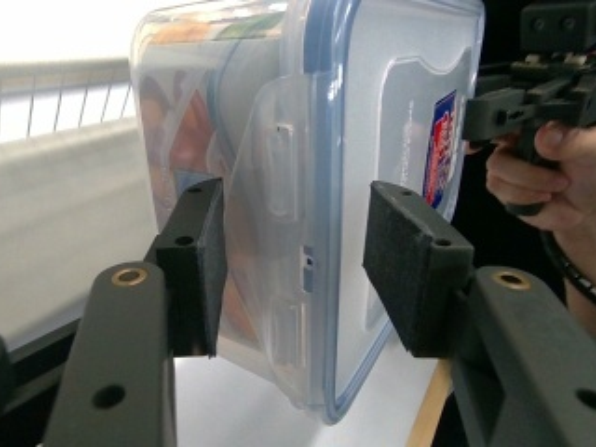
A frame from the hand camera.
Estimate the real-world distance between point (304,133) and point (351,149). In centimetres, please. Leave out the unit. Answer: 2.5
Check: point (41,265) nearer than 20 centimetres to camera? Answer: No.
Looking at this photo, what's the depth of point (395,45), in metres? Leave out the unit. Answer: 0.147
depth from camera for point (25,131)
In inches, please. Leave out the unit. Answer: 13.4
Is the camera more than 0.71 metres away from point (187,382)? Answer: No.
